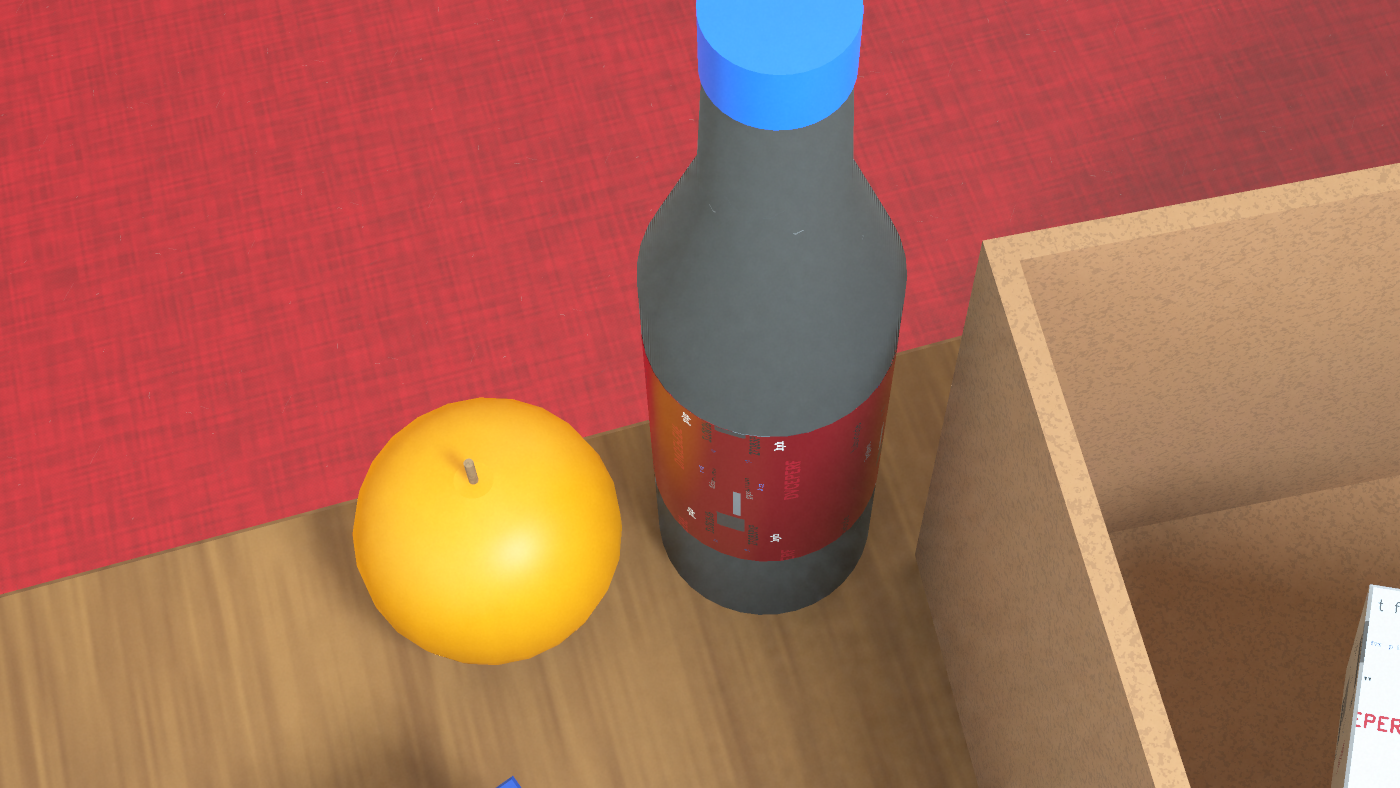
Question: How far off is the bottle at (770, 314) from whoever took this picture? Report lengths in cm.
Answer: 40.3 centimetres

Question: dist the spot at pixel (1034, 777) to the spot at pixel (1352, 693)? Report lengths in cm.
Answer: 7.3 centimetres

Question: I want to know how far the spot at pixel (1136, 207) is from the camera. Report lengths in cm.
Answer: 160.6 centimetres

